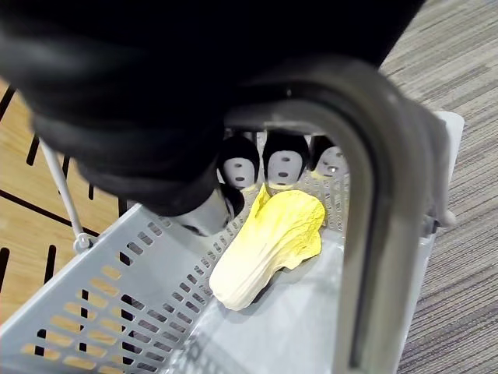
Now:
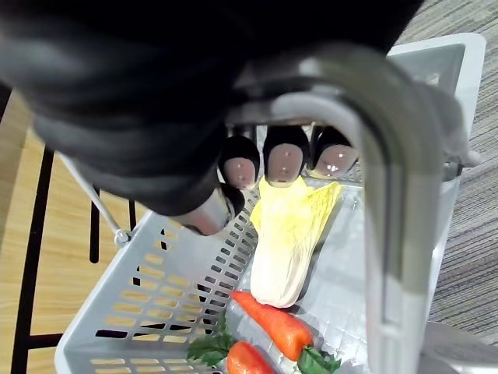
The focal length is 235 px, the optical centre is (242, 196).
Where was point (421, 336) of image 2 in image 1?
out of view
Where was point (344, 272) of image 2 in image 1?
[296, 361]
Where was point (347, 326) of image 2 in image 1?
out of view
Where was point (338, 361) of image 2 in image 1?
out of view
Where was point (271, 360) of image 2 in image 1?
out of view
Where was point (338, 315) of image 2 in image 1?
out of view
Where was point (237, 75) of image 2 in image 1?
on the gripper
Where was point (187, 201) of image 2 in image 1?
on the gripper
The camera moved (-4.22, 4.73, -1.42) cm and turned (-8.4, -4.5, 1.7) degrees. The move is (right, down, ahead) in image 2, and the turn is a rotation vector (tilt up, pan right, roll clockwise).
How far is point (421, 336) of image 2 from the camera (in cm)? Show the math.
In image 1: out of view, so can't triangulate
Estimated depth: about 6.9 cm
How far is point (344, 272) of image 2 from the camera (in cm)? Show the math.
In image 1: (296, 361)
Lens distortion: small
Without the rotation = (296, 361) rotated by (8.4, 4.5, -1.7) degrees = (314, 315)
Parallax in y = 315 - 272 = 43 px
Pixels from centre = 315 - 196 = 119 px
Depth = (focal length * move down - pixels from centre * move ahead) / parallax = (235 * 4.73 - 119 * (-1.42)) / 43 = (1111.55 - (-168.98)) / 43 = 1280.53 / 43 = 29.8 cm
